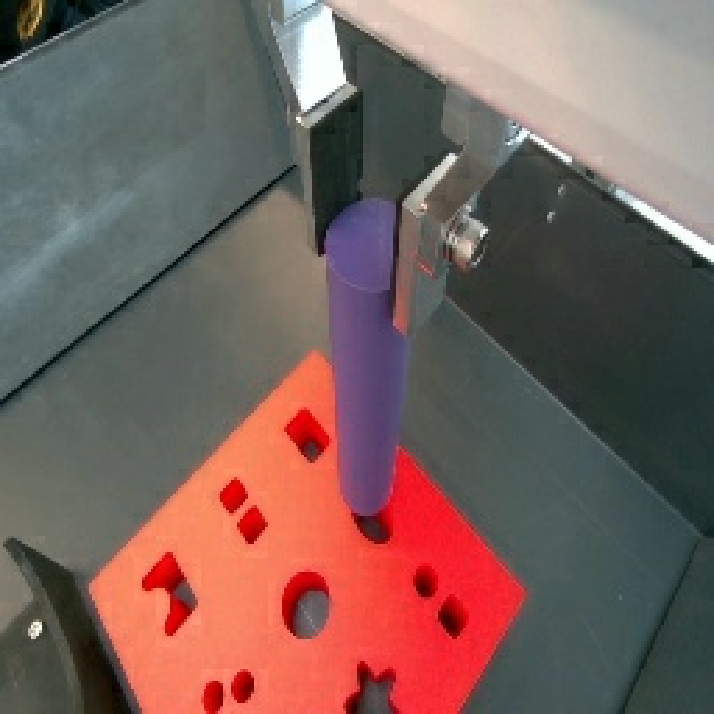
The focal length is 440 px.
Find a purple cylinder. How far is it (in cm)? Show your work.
Location: (369, 358)
Edge pixels: (332, 359), (407, 354)
Size in pixels = √((407 − 332)² + (359 − 354)²) = 75 px
True size ≈ 3.0 cm
Distance = focal length × true size ÷ size in pixels = 440 × 3.0 ÷ 75 = 17.6 cm
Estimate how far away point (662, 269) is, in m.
0.297
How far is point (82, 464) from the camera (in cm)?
41.5
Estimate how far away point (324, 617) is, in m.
0.342
